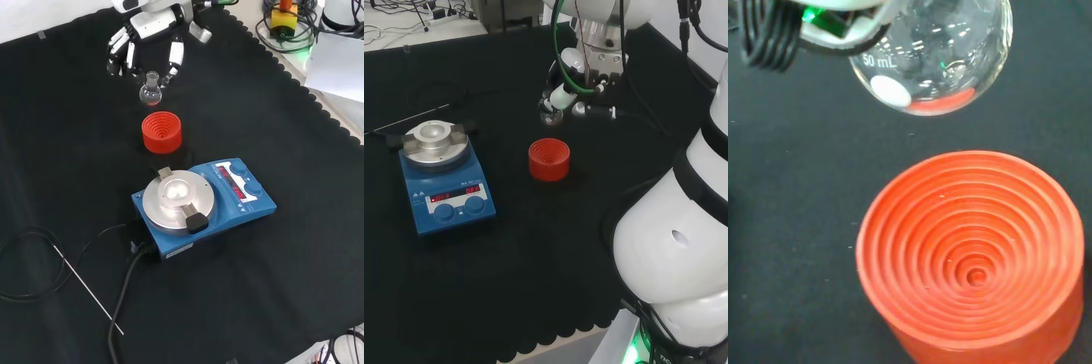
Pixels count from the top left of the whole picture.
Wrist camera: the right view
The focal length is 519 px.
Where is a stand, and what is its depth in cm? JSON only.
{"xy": [973, 261], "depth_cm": 25.8}
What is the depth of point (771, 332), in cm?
27.8
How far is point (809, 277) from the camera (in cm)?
29.4
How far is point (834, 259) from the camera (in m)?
0.297
